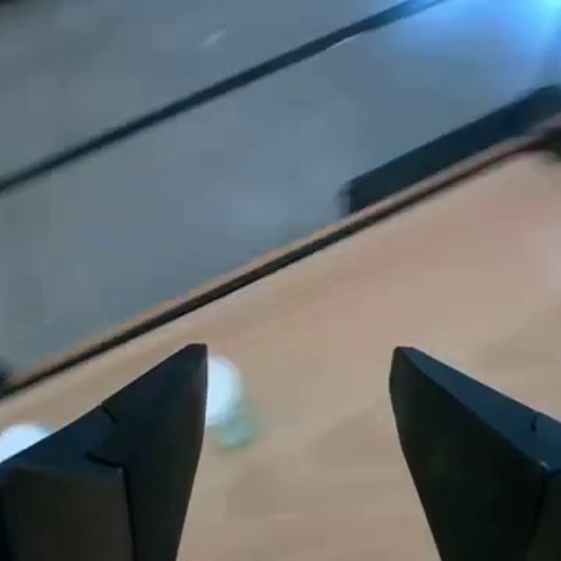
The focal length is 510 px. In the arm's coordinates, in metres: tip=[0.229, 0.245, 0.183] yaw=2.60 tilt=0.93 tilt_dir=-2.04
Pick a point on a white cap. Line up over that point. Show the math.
White cap: at (17, 430)
Going straight down, the gripper lands at: (309, 501)
Offset right in the picture ≈ -0.116 m
Offset up in the picture ≈ 0.018 m
Picture right, in the arm's axes = (cos(yaw), sin(yaw)) = (cos(2.60), sin(2.60)) = (-0.857, 0.516)
Picture up, in the arm's axes = (-sin(yaw), cos(yaw)) = (-0.516, -0.857)
Move = offset right × picture right + offset up × picture up = -0.116 × (-0.857, 0.516) + 0.018 × (-0.516, -0.857) = (0.090, -0.075) m
Goal = tip + move = (0.229, 0.245) + (0.090, -0.075) = (0.319, 0.170) m
Length of the move = √(0.090² + (-0.075)²) = 0.117 m
Lined up before the move (within 0.02 m)? 0.117 ≥ 0.02, so no
